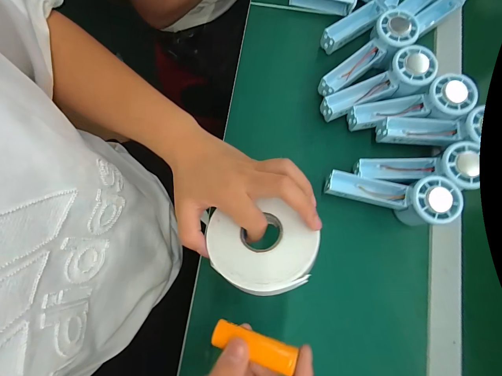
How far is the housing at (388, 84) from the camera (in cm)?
37.7
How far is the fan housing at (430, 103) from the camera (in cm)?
36.9
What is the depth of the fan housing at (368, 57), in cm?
39.0
